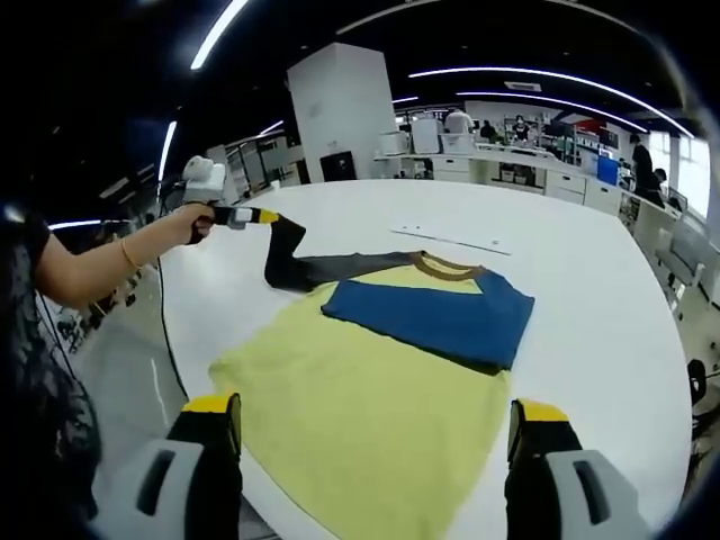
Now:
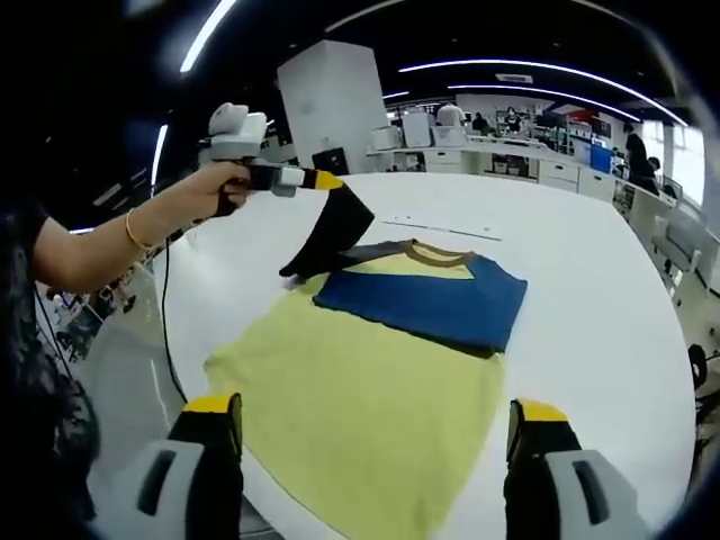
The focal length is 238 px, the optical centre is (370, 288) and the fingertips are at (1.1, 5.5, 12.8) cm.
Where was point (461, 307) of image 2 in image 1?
[469, 322]
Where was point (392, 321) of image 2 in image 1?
[400, 334]
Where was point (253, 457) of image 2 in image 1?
[253, 459]
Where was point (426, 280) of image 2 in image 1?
[435, 294]
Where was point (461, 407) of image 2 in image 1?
[467, 422]
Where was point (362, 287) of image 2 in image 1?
[371, 298]
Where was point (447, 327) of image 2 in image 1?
[454, 343]
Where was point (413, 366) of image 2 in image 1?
[420, 380]
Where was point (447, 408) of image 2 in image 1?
[453, 423]
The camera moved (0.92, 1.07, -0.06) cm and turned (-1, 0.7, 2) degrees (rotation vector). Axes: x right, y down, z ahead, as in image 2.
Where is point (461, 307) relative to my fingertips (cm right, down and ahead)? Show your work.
Match in image 1: (469, 322)
Lens distortion: small
With the camera's turn undone = (469, 322) rotated by (1, -0.7, -2) degrees = (466, 314)
Disparity in y = 314 − 307 = 7 px, too small to triangulate
Estimated depth ≈ 29.7 cm
Right of the camera ≈ 12.1 cm
Down from the camera ≈ 2.5 cm
Offset = (right, down, depth) − fingertips = (12.1, 2.5, 29.7) − (1.1, 5.5, 12.8) = (11.0, -3.0, 16.9) cm
Would the fingertips close on that exact spot? no
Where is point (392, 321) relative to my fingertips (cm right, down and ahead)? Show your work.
Match in image 1: (400, 334)
Lens distortion: small
With the camera's turn undone = (400, 334) rotated by (1, -0.7, -2) degrees = (398, 329)
Disparity in y = 329 − 321 = 8 px, too small to triangulate
Estimated depth ≈ 30.4 cm
Right of the camera = (x − centre x) × depth / focal length = (392 − 370) × 30.4 / 238 = 2.8 cm
Down from the camera = (y − centre y) × depth / focal length = (321 − 288) × 30.4 / 238 = 4.2 cm
Offset = (right, down, depth) − fingertips = (2.8, 4.2, 30.4) − (1.1, 5.5, 12.8) = (1.7, -1.3, 17.6) cm
Would the fingertips close on that exact spot? no
